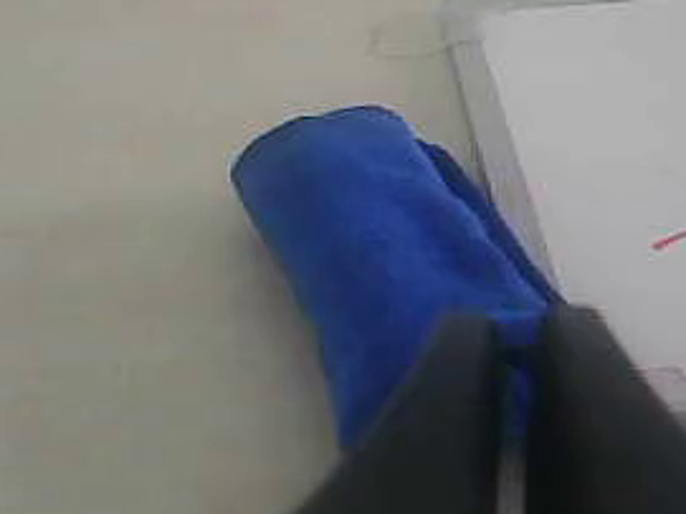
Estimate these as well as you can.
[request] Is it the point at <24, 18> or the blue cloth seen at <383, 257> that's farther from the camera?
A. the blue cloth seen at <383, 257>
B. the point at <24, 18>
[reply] B
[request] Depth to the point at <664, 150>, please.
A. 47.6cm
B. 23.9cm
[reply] A
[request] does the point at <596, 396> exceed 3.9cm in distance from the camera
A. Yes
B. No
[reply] A
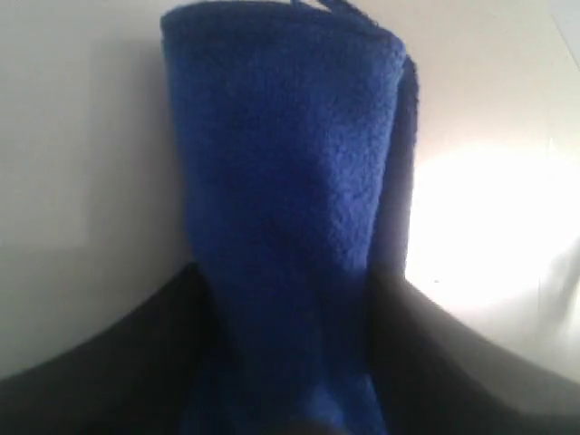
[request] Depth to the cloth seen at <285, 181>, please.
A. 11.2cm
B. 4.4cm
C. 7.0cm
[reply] A
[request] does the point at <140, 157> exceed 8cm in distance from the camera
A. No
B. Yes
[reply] B
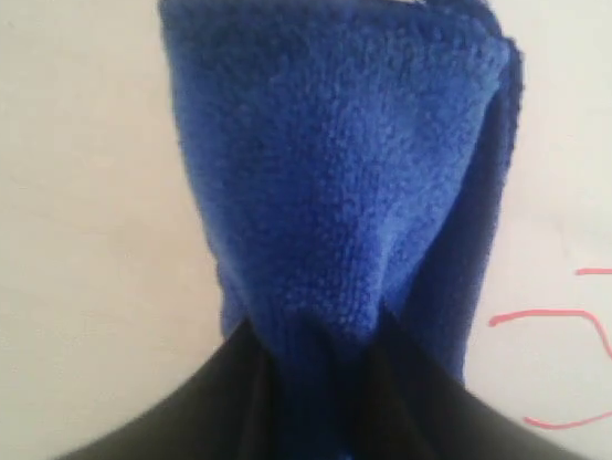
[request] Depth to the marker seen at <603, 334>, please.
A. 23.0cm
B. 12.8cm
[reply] A
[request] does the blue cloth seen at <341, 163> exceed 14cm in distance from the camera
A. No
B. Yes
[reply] A
